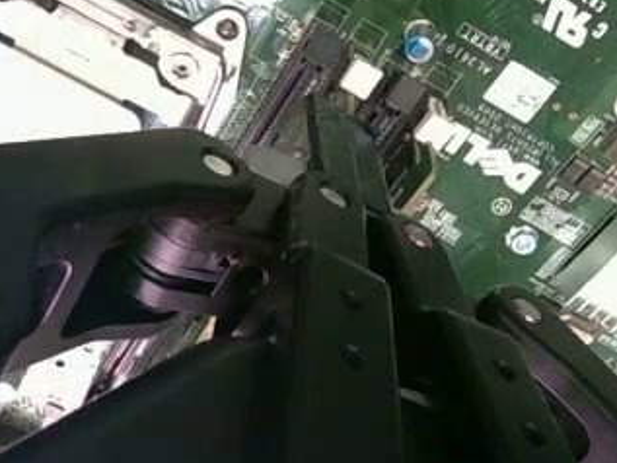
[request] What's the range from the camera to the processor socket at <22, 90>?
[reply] about 181 mm
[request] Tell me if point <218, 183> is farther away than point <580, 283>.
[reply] no
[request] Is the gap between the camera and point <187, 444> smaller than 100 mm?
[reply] yes
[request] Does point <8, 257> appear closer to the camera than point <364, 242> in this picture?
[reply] yes
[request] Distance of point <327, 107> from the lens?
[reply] about 162 mm
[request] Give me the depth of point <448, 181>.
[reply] about 197 mm
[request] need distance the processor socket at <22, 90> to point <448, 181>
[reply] about 108 mm
